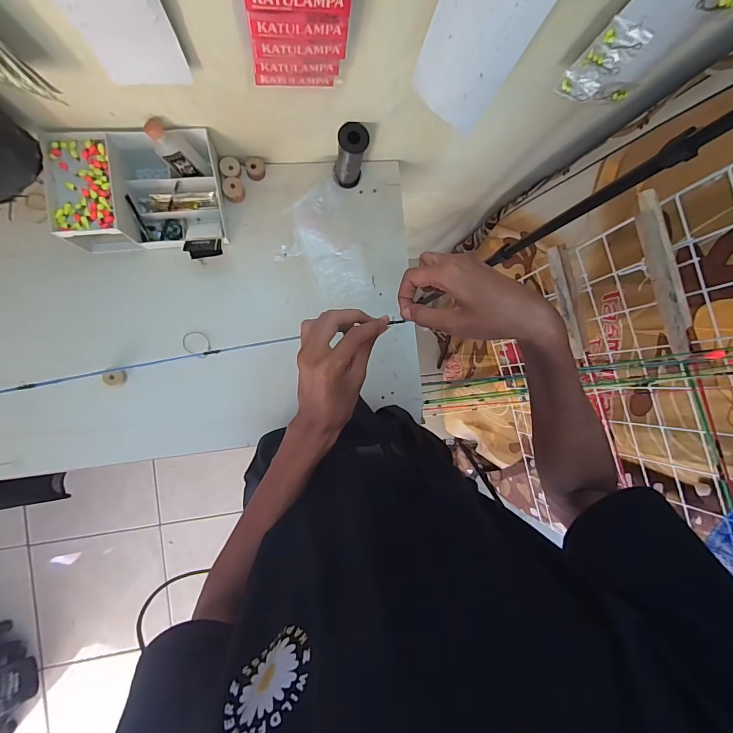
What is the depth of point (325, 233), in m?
0.694
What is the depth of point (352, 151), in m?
0.643
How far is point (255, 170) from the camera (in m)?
0.682
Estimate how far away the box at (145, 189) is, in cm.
62.5
